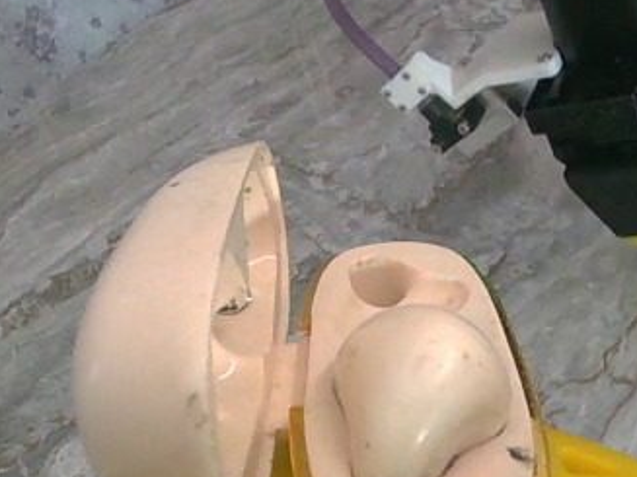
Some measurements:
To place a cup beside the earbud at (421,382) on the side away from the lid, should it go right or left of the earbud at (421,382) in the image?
right
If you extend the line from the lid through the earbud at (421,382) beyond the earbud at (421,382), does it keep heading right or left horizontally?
right
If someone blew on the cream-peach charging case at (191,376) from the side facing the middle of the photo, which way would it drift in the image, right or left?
left
